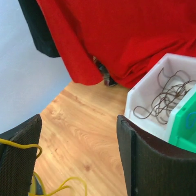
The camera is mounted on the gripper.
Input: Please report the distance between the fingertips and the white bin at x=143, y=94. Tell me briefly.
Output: 29.3cm away.
